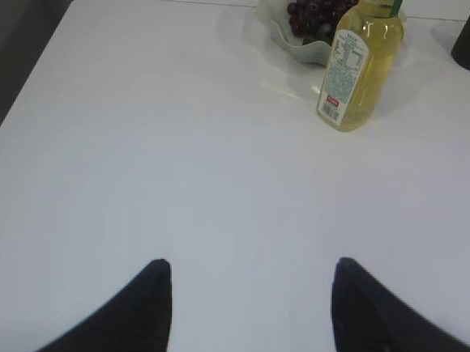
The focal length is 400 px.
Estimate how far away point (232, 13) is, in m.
0.619
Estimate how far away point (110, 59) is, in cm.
53.3
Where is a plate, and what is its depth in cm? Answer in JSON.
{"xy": [277, 33], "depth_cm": 53.6}
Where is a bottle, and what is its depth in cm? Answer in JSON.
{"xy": [358, 66], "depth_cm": 40.4}
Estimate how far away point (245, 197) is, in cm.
40.8
